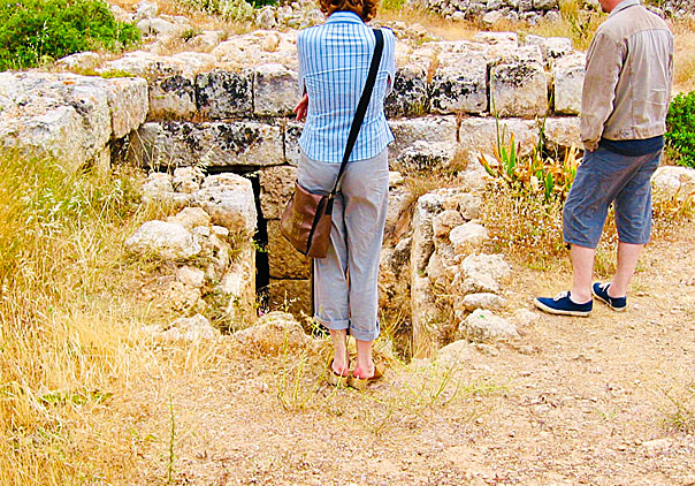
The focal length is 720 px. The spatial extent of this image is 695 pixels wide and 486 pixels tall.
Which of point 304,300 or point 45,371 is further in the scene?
point 304,300

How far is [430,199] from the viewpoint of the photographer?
6463 millimetres

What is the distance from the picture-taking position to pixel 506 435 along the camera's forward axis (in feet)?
11.4

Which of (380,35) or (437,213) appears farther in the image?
(437,213)

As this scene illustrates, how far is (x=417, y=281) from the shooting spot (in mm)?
6102

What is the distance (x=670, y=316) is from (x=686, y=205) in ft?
5.91

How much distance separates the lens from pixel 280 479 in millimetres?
3112

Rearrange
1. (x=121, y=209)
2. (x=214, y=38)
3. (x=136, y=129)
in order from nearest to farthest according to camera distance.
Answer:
(x=121, y=209) < (x=136, y=129) < (x=214, y=38)

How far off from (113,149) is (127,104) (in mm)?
489

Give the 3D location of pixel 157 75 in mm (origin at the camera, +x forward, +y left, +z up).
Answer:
(7260, 1931, 1699)

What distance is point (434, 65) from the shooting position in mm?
7558

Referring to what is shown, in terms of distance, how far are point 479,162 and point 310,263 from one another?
2006mm

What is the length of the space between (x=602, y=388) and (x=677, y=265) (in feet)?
6.41

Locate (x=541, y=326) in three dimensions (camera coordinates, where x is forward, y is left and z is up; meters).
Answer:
(4.65, -1.24, -0.53)

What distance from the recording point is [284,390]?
12.3 ft

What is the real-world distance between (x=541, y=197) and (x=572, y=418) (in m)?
2.61

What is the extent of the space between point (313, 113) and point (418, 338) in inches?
103

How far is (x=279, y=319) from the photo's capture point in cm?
464

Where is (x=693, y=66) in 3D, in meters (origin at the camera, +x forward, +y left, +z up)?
(11.19, -5.36, 2.74)

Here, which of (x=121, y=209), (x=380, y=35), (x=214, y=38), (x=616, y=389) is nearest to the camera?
(x=380, y=35)

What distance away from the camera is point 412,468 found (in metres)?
3.22

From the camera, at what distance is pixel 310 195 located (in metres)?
3.41

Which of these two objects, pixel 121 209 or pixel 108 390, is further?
pixel 121 209
